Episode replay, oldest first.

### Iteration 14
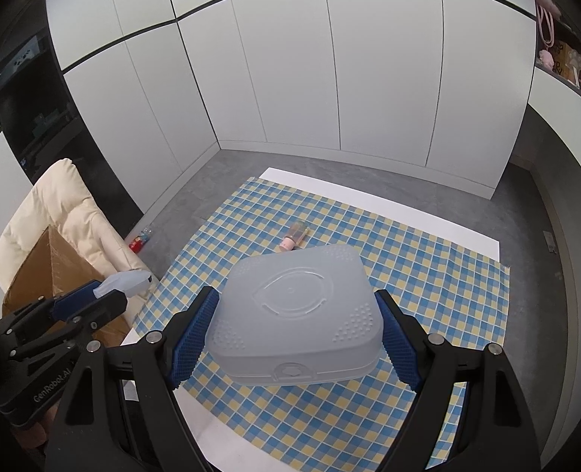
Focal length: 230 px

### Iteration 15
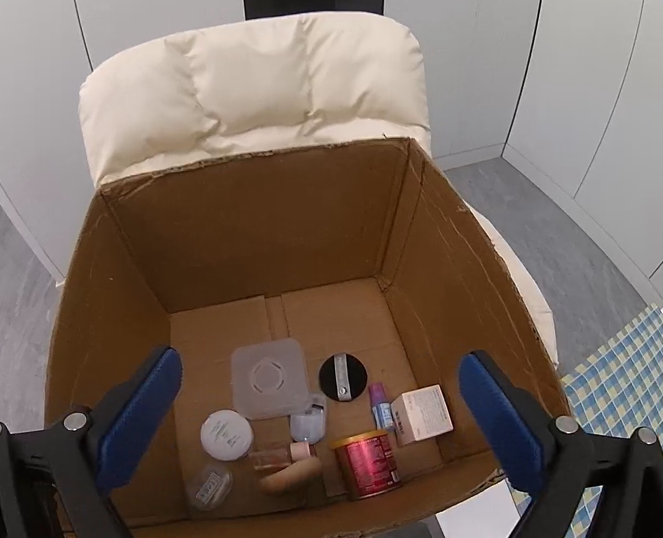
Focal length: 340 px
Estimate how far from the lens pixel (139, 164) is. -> I'd say 38.8 centimeters.
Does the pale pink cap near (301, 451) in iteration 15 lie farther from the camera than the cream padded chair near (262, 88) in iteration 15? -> no
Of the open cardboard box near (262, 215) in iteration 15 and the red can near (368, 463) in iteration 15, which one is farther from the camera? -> The open cardboard box is more distant.
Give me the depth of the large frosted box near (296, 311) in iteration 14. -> It's 10.1 centimeters away.
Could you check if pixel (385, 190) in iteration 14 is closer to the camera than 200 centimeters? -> yes
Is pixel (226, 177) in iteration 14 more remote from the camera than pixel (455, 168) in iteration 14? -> yes
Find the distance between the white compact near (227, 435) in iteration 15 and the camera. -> Maybe 30.7 centimeters.
